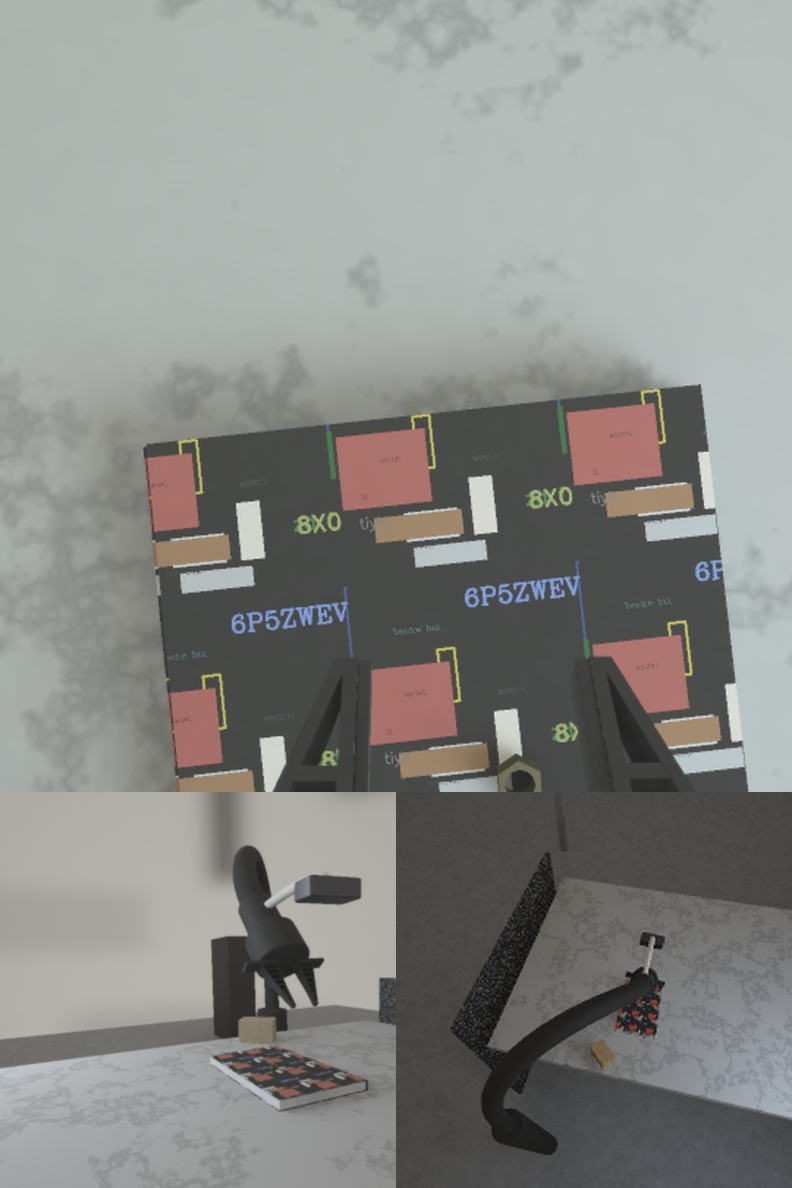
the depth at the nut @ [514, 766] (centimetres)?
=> 20.8 centimetres
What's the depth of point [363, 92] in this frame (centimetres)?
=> 23.2 centimetres
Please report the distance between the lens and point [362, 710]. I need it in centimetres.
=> 11.2 centimetres
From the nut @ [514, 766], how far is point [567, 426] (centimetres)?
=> 7.9 centimetres
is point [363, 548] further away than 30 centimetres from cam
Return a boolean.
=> false
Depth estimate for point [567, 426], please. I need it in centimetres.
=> 21.5 centimetres
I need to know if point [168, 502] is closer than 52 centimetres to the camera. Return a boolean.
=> true
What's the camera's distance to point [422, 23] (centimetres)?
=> 23.3 centimetres
